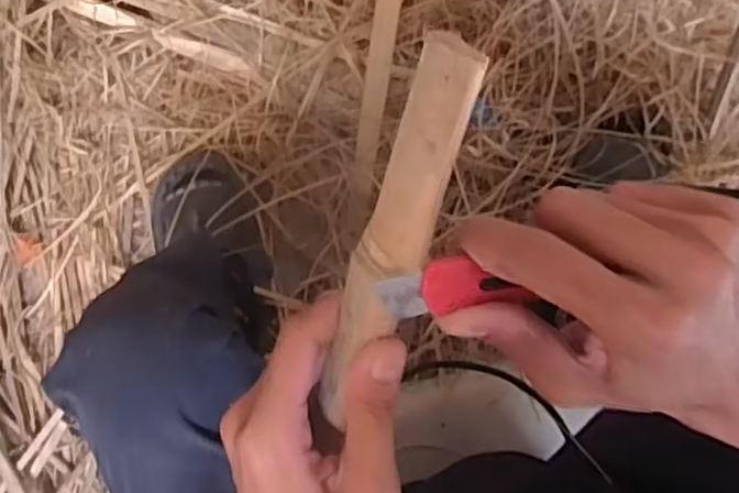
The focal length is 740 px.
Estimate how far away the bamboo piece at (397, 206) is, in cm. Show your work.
Edges: (462, 37), (334, 424)
True size ≈ 15.8 cm
Size in pixels = √((462 − 334)² + (424 − 37)²) = 408 px
Depth = focal length × true size ÷ size in pixels = 740 × 15.8 ÷ 408 = 28.7 cm
